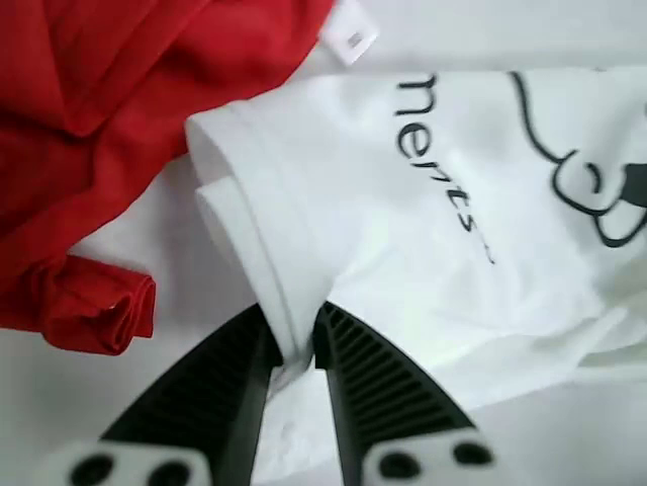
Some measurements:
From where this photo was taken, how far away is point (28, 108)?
About 13.5 cm.
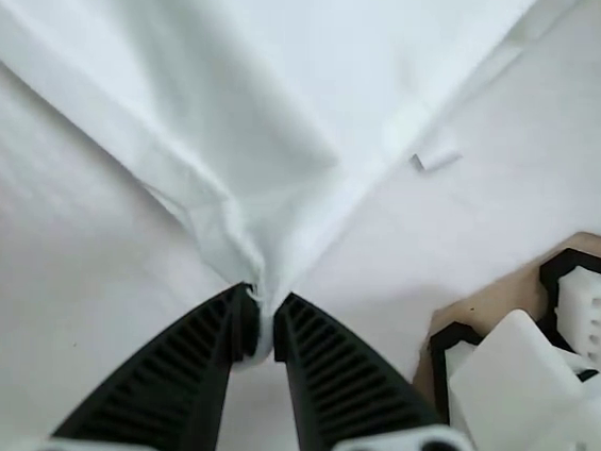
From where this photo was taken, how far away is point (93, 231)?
About 18.4 cm.
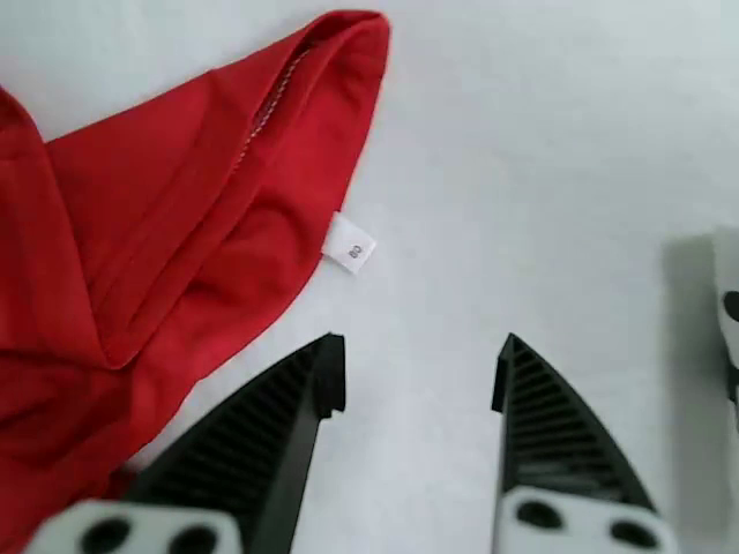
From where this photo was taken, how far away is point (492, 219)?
About 18.0 cm.
